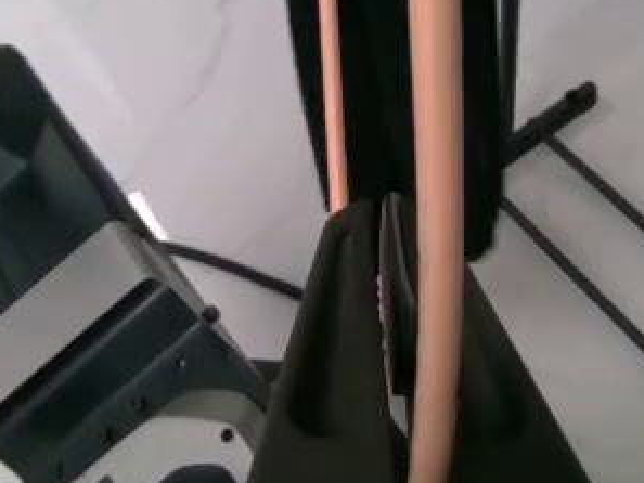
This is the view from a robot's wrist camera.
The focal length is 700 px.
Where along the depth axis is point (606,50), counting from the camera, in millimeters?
1289 millimeters

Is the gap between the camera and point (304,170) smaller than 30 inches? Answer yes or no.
no

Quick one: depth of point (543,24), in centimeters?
134.2 centimeters

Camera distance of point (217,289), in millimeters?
1234 millimeters

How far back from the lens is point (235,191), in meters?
1.313 meters

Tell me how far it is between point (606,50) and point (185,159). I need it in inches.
32.3 inches

